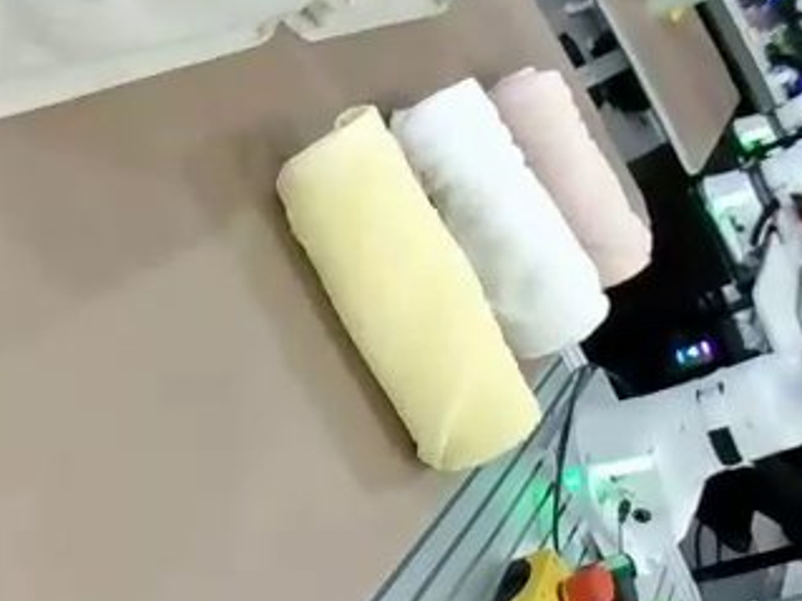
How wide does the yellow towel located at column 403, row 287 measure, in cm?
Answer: 7.9 centimeters.
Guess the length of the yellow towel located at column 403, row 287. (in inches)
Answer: 8.2 inches.
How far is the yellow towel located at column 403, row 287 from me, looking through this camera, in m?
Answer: 0.513 meters.
